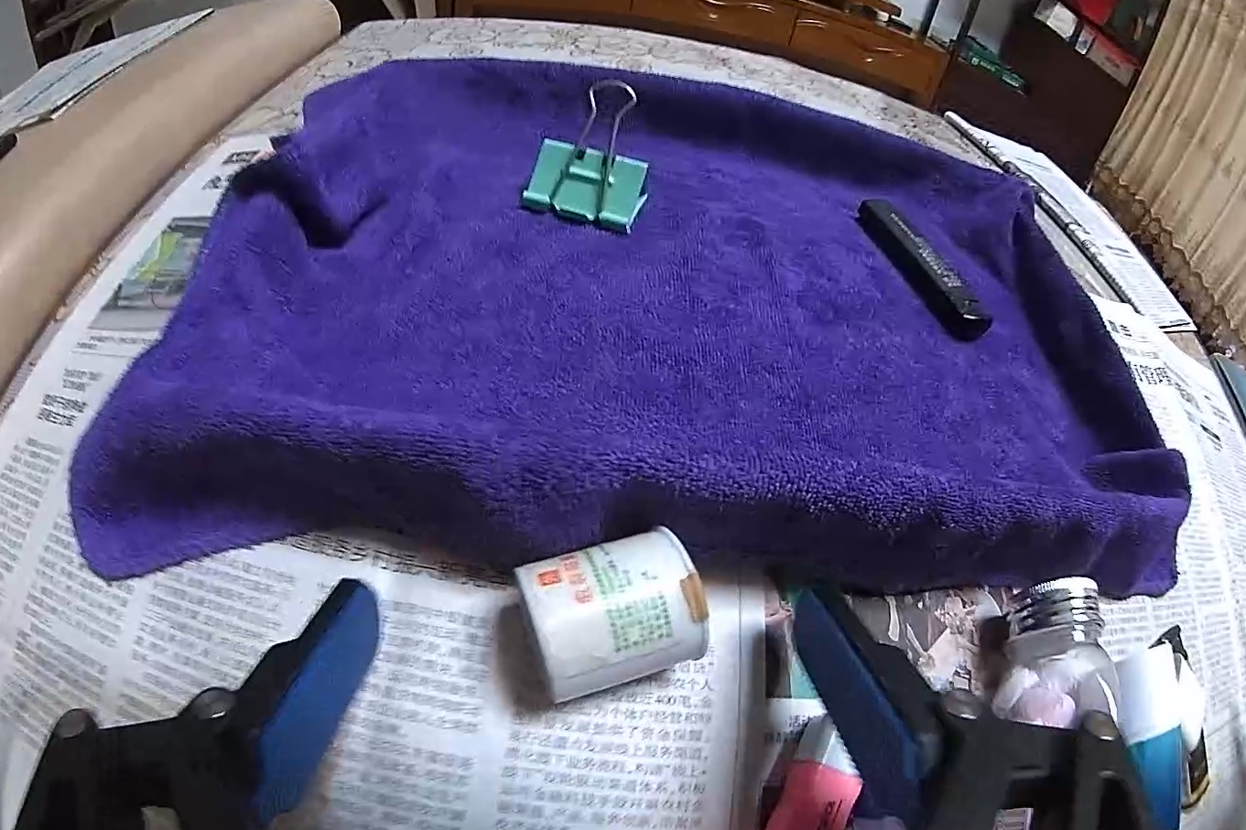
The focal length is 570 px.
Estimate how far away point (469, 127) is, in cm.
22.0
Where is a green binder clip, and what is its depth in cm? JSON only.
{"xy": [585, 186], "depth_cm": 19.2}
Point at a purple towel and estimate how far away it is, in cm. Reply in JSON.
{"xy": [595, 384], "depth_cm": 15.4}
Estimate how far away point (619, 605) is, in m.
0.10
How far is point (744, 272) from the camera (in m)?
0.19
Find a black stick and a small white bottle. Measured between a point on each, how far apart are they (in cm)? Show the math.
Black stick: pixel (925, 270), depth ≈ 19.5 cm
Small white bottle: pixel (610, 620), depth ≈ 9.5 cm
Offset across the image ≈ 16.8 cm
Depth offset = 19.5 − 9.5 = 10.0 cm
Total distance = √(offset across the image² + depth offset²) = √(16.8² + 10.0²) = 19.6 cm
